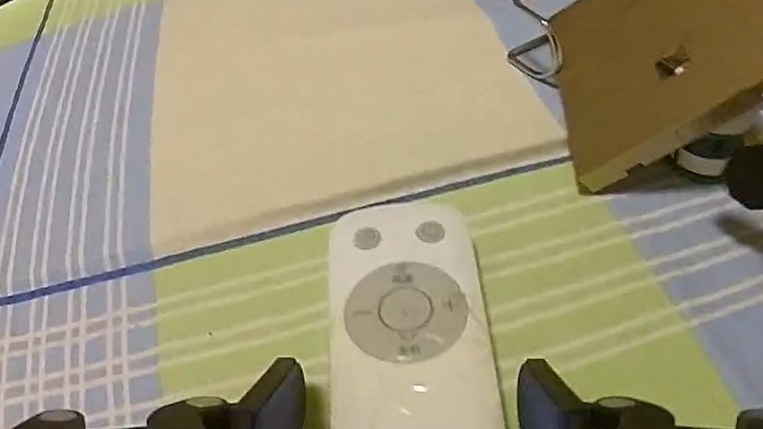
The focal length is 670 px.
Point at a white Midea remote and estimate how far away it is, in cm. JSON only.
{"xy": [418, 387], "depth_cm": 14.9}
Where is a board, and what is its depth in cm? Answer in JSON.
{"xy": [673, 55], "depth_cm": 20.3}
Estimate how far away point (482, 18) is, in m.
0.28
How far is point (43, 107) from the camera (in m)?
0.26
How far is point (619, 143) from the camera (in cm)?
20.3
